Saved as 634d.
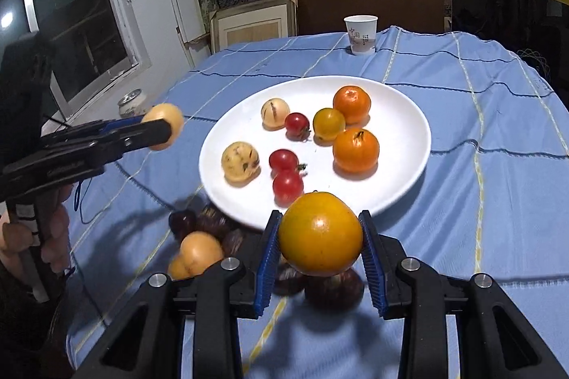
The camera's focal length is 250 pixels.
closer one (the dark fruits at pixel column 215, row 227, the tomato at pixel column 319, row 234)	The tomato.
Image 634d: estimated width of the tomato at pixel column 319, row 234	37 millimeters.
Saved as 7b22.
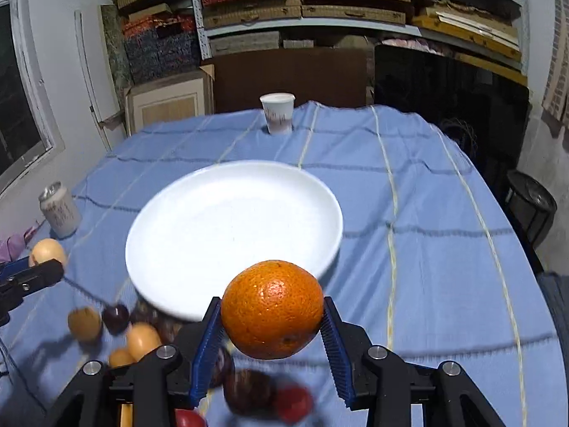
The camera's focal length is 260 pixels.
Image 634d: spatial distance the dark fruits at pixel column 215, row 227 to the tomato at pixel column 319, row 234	153 millimeters.
